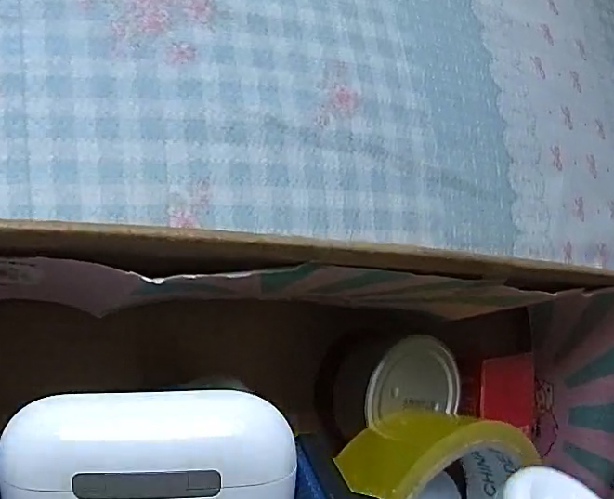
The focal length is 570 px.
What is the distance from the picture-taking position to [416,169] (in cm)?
28.9

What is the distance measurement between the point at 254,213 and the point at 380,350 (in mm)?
77

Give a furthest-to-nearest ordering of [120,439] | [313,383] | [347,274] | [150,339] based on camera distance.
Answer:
[313,383] → [150,339] → [347,274] → [120,439]

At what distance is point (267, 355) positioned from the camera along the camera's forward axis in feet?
0.765

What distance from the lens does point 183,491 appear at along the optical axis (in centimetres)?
9.1

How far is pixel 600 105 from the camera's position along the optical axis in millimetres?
400

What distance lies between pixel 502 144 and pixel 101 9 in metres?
0.232

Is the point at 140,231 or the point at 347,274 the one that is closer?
the point at 140,231

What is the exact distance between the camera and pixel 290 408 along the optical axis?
0.779ft

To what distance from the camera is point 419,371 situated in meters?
0.232

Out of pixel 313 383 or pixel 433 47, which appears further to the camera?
pixel 433 47

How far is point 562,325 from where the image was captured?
0.295m

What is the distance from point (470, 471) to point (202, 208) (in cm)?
16.0

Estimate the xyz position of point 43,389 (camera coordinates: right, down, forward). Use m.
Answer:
(-0.093, 0.050, 0.185)

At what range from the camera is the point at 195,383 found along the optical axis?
0.707 feet

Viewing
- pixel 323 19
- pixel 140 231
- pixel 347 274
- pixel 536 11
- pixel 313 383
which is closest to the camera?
pixel 140 231

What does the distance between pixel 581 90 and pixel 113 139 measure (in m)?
0.344

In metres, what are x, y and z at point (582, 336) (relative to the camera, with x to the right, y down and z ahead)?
(0.152, 0.042, 0.283)

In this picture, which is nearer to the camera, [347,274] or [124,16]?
[347,274]

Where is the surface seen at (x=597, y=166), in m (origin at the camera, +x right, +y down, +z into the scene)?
(0.220, -0.063, 0.385)

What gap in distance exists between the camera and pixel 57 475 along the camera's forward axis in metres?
0.086

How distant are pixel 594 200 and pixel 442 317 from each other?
200 millimetres

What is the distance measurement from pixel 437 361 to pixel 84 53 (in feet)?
0.637
